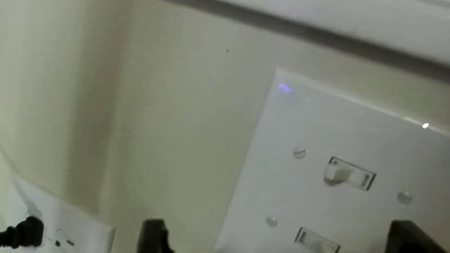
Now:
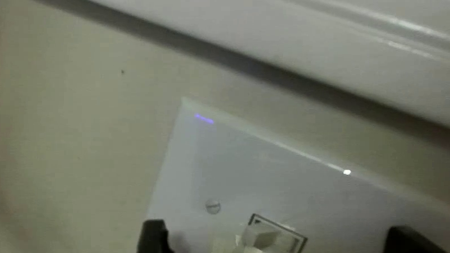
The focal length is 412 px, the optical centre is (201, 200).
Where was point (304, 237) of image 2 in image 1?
[373, 173]
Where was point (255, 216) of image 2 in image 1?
[333, 158]
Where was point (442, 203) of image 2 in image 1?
out of view
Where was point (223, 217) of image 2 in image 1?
[307, 161]
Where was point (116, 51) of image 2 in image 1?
[223, 35]
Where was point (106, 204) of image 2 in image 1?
[212, 156]
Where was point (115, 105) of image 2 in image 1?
[221, 77]
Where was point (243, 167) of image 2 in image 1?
[325, 120]
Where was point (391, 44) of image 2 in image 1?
[446, 16]
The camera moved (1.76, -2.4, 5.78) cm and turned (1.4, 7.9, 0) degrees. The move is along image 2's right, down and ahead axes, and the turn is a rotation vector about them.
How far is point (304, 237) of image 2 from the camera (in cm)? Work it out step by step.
Same point in image 1: (373, 173)
Lens distortion: small
Without the rotation = (373, 173) rotated by (-1.4, -7.9, 0) degrees = (309, 184)
Shift in y = 184 − 237 = -53 px
Pixels from centre = 184 − 200 = -16 px
Depth = (focal length × move down − pixels from centre × move ahead) ÷ shift = (412 × (-2.4) − (-16) × 5.78) ÷ (-53) = (-988.8 − (-92.48)) ÷ (-53) = -896.32 ÷ (-53) = 16.9 cm
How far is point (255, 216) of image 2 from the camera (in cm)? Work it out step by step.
Same point in image 1: (333, 158)
Lens distortion: small
Without the rotation = (333, 158) rotated by (-1.4, -7.9, 0) degrees = (272, 169)
Shift in y = 169 − 216 = -47 px
Pixels from centre = 169 − 200 = -31 px
Depth = (focal length × move down − pixels from centre × move ahead) ÷ shift = (412 × (-2.4) − (-31) × 5.78) ÷ (-47) = (-988.8 − (-179.18)) ÷ (-47) = -809.62 ÷ (-47) = 17.2 cm
